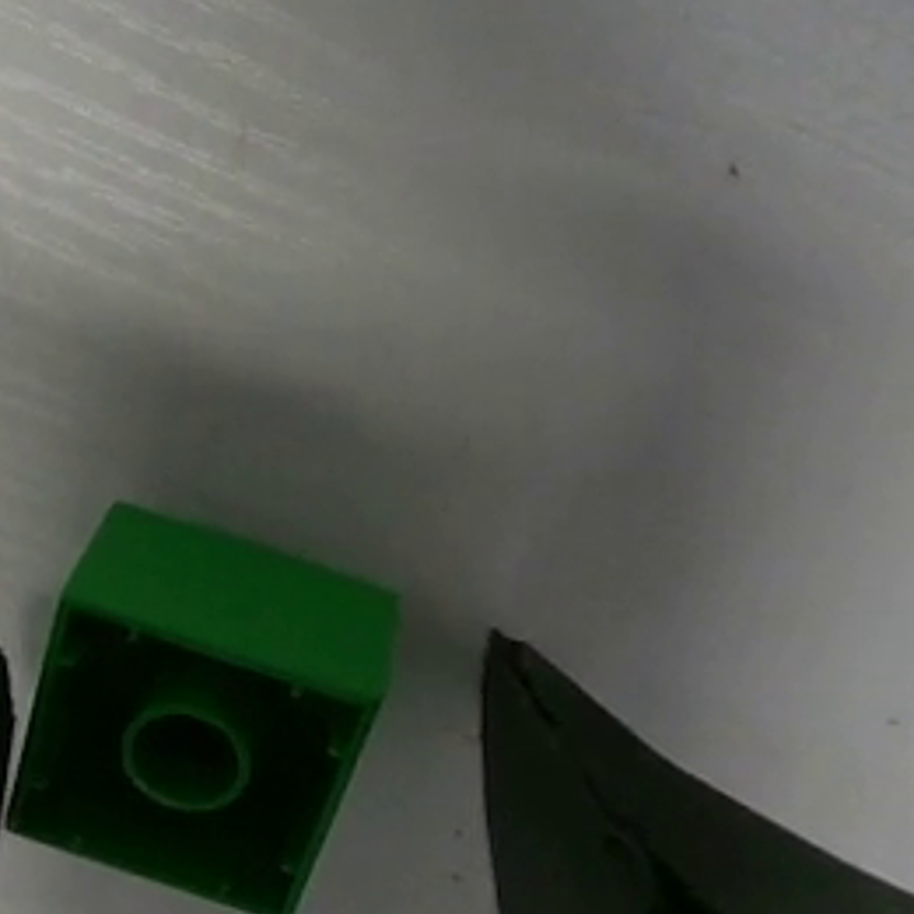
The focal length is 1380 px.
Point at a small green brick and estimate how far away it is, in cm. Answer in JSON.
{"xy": [218, 670], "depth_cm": 13.5}
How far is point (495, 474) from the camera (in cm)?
13.9
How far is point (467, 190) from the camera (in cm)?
12.6
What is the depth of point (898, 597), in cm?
13.8
